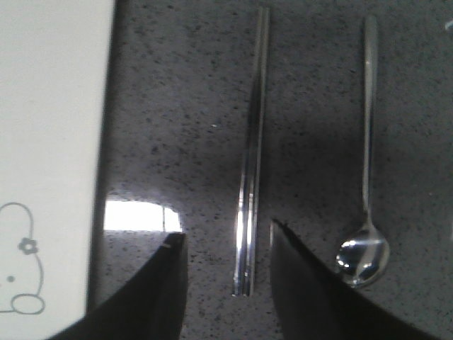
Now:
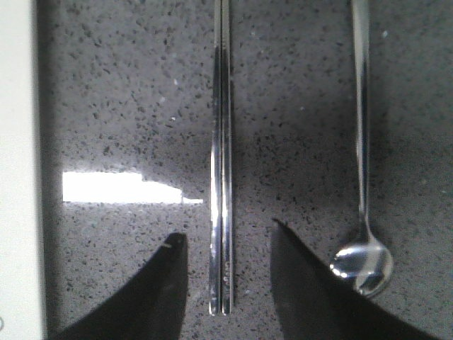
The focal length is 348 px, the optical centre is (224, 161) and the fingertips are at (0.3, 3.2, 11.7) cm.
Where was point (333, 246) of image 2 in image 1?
[339, 237]
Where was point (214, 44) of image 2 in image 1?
[253, 66]
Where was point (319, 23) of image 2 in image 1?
[338, 54]
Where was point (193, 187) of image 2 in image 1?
[225, 184]
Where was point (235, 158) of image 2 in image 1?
[262, 160]
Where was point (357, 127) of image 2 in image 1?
[364, 138]
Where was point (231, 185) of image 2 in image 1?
[258, 183]
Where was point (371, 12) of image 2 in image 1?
[379, 48]
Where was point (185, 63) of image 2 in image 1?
[227, 80]
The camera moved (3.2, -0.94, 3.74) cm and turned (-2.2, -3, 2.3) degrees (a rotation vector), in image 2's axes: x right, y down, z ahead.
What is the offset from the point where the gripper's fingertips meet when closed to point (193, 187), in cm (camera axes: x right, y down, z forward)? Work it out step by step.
Same point in image 1: (225, 184)
Lens distortion: small
Without the rotation = (225, 184) rotated by (2.2, 3, -2.3) degrees = (244, 170)
Disparity in x = 244 - 193 = 51 px
Pixels from centre = 244 - 224 = 20 px
Depth = (focal length × move right - pixels from centre × move ahead) / disparity = (348 × 3.2 - 20 × 3.74) / 51 = (1113.6 - 74.8) / 51 = 1038.8 / 51 = 20.4 cm
Right of the camera = (x - centre x) × depth / focal length = (193 - 224) × 20.4 / 348 = -1.8 cm
Down from the camera = (y - centre y) × depth / focal length = (187 - 161) × 20.4 / 348 = 1.5 cm
Offset = (right, down, depth) - fingertips = (-1.8, 1.5, 20.4) - (0.3, 3.2, 11.7) = (-2.1, -1.7, 8.7) cm
Between the fingers? no
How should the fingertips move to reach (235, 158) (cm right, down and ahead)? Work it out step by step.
Same point in image 1: (262, 160)
Lens distortion: small
Without the rotation = (262, 160) rotated by (2.2, 3, -2.3) degrees = (280, 145)
Disparity in x = 280 - 235 = 45 px
Pixels from centre = 280 - 224 = 56 px
Depth = (focal length × move right - pixels from centre × move ahead) / disparity = (348 × 3.2 - 56 × 3.74) / 45 = (1113.6 - 209.44) / 45 = 904.16 / 45 = 20.1 cm
Right of the camera = (x - centre x) × depth / focal length = (235 - 224) × 20.1 / 348 = 0.6 cm
Down from the camera = (y - centre y) × depth / focal length = (158 - 161) × 20.1 / 348 = -0.2 cm
Offset = (right, down, depth) - fingertips = (0.6, -0.2, 20.1) - (0.3, 3.2, 11.7) = (0.3, -3.4, 8.4) cm
Between the fingers? no
